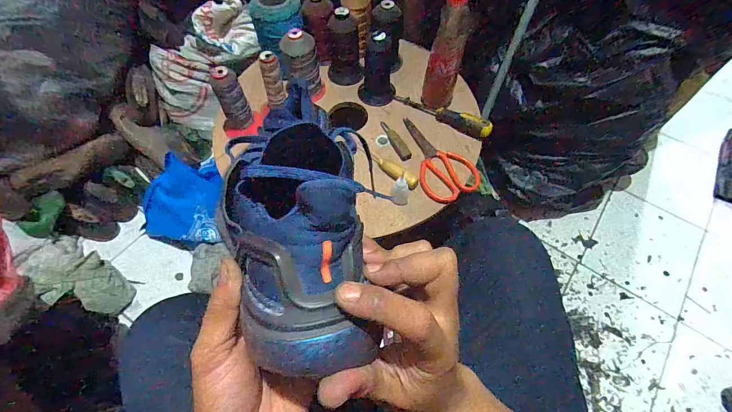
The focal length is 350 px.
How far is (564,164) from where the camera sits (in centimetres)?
88.0

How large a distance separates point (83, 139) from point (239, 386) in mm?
965

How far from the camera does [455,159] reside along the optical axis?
2.135 ft

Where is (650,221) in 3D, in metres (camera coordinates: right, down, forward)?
(0.789, 0.043, 0.959)

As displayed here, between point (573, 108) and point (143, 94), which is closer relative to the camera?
point (573, 108)

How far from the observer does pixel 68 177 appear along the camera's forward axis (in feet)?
2.858

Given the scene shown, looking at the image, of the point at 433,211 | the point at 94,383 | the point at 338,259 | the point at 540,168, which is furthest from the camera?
the point at 540,168

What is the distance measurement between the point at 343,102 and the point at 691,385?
100.2 centimetres

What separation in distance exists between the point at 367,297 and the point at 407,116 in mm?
577

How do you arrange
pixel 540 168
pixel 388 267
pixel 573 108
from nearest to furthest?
pixel 388 267 → pixel 573 108 → pixel 540 168

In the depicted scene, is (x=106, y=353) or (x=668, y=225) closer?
(x=106, y=353)

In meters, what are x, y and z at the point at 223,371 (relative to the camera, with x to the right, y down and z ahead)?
(-0.089, 0.103, 0.216)

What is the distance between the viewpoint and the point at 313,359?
18.7 cm

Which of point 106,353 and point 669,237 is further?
point 669,237

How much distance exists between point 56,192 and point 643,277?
4.901 ft

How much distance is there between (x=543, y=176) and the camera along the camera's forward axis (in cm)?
90.7

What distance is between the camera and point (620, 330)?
2.742 feet

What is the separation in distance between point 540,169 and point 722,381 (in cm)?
60.8

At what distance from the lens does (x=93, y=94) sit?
2.857 ft

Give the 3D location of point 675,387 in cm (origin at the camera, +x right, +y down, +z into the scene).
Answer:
(70.0, 41.1, 78.2)

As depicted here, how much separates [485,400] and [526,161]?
0.759m

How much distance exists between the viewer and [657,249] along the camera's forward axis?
0.917m

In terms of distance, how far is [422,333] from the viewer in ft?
0.601
